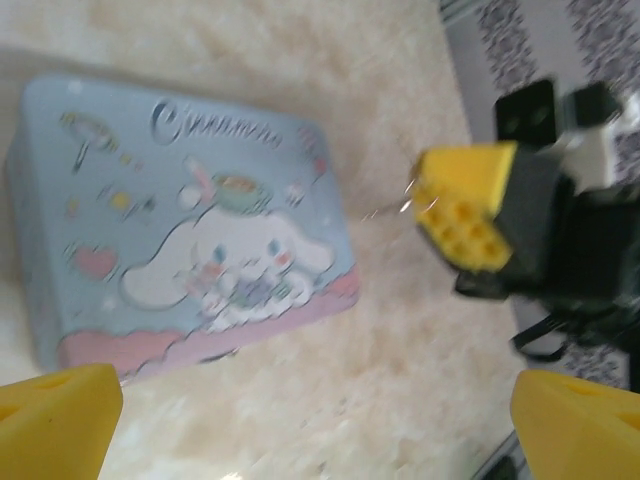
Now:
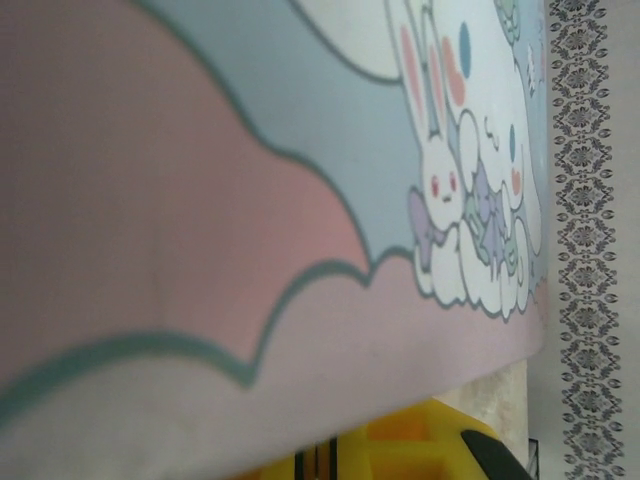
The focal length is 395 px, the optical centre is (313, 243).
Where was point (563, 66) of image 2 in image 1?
[500, 68]
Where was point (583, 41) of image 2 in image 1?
[510, 44]
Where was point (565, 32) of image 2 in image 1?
[495, 40]
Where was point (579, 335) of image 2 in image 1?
hidden
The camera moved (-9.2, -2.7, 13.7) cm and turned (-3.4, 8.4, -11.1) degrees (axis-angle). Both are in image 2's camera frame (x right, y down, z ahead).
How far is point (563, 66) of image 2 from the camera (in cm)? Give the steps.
Match in image 1: (500, 68)
Lens distortion: small
Corrected for the turn = (500, 68) rotated by (3.4, -8.4, 11.1) degrees = (468, 84)
Disparity in x = 468 - 563 = -95 px
Pixels from centre = 468 - 313 = 155 px
Depth = (focal length × move right - pixels from centre × move ahead) / disparity = (395 × (-9.2) - 155 × 13.7) / (-95) = (-3634 - 2123.5) / (-95) = -5757.5 / (-95) = 60.6 cm
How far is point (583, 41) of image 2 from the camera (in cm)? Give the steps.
Match in image 1: (510, 44)
Lens distortion: small
Corrected for the turn = (510, 44) rotated by (3.4, -8.4, 11.1) degrees = (481, 63)
Disparity in x = 481 - 583 = -102 px
Pixels from centre = 481 - 313 = 168 px
Depth = (focal length × move right - pixels from centre × move ahead) / disparity = (395 × (-9.2) - 168 × 13.7) / (-102) = (-3634 - 2301.6) / (-102) = -5935.6 / (-102) = 58.2 cm
